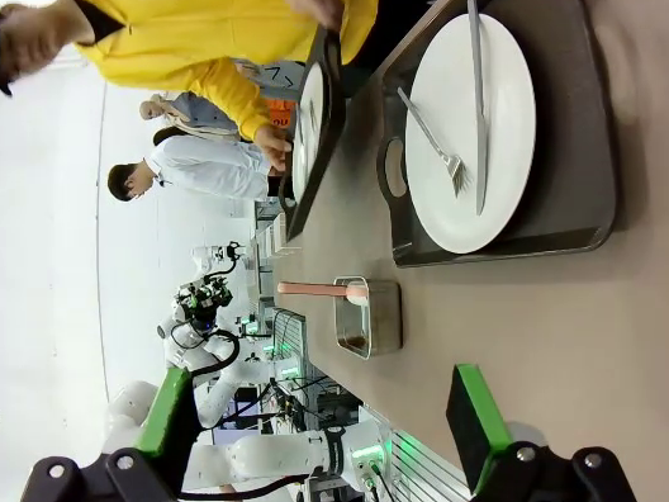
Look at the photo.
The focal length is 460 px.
How far is the resting plate at [470, 133] from where the picture was taken?
1.6 feet.

How far is the surface at [129, 292] from where the picture was taken?
13.3 feet.

How far is the surface at [66, 429] from where the picture was taken?
12.3 feet.

How far is the surface at [384, 192] from where the picture was taken?
2.2 feet.

How far is the surface at [240, 227] from where the picture was taken?
14.5 feet.

How far is the surface at [582, 250] from where the picture was taken?
1.0 feet.

How far off is the resting plate at [470, 133] from the surface at [384, 192]?
0.7 feet.

Let me know the depth of the surface at [10, 386].
11.7 feet.

